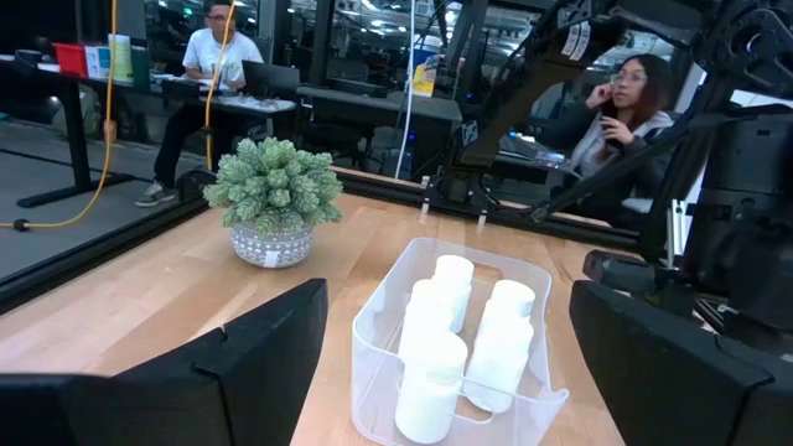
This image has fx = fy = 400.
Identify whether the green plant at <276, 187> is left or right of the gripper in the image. Left
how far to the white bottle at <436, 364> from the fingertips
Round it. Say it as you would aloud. Fifteen centimetres
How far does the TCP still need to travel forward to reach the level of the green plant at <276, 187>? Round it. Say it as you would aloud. Thirty centimetres
